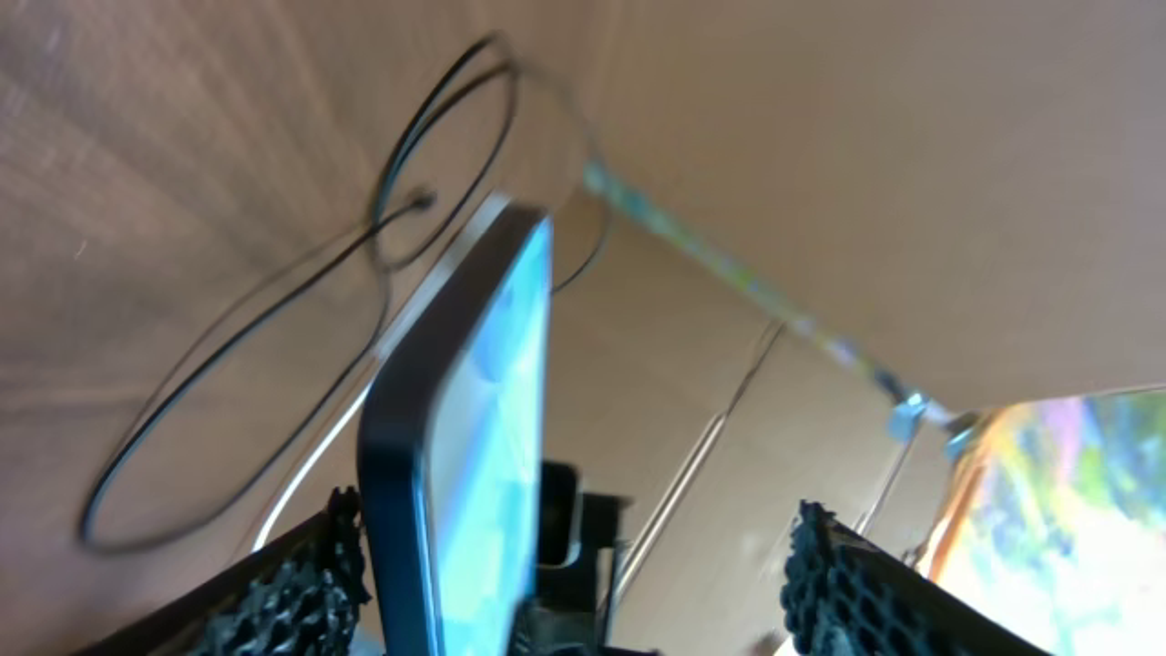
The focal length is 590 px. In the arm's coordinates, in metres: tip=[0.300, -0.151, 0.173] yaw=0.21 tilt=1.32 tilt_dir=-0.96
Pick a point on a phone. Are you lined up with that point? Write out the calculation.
Phone: at (450, 420)
Spot straight below the gripper: (489, 479)
Error right in the image: about 0.009 m (measured in the arm's xy plane; from this camera angle, the point appears left of the landing spot)
Error up in the image: about 0.025 m
Image right, in the arm's axes = (cos(yaw), sin(yaw)) = (cos(0.21), sin(0.21)) = (0.978, 0.208)
Image up, in the arm's axes = (-sin(yaw), cos(yaw)) = (-0.208, 0.978)
Move = error right * image right + error up * image up = 0.009 * (0.978, 0.208) + 0.025 * (-0.208, 0.978) = (0.004, 0.026) m
New position = tip + move = (0.300, -0.151) + (0.004, 0.026) = (0.304, -0.125) m
Length of the move = sqrt(0.004^2 + 0.026^2) = 0.026 m
Lined up (within 0.02 m)? 0.026 >= 0.02, so no
